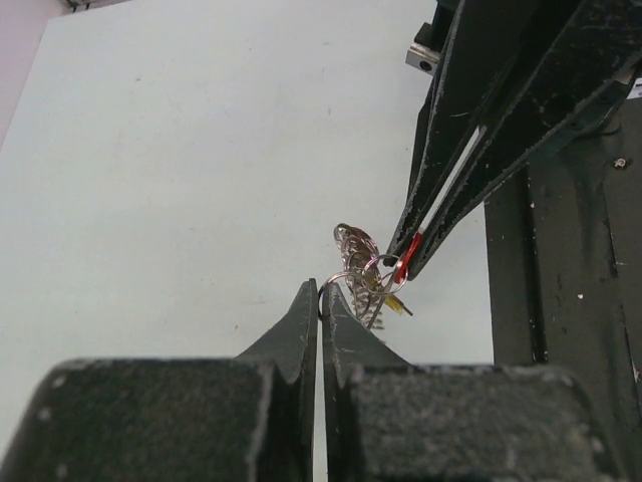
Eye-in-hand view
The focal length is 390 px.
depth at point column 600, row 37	10.1 centimeters
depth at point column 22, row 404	45.0 centimeters
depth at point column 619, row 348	30.8 centimeters
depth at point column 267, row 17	54.3 centimeters
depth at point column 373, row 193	41.4 centimeters
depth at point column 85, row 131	57.1 centimeters
